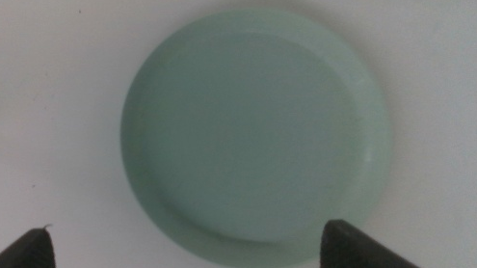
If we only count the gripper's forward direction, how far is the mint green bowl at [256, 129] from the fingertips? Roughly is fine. 20 centimeters
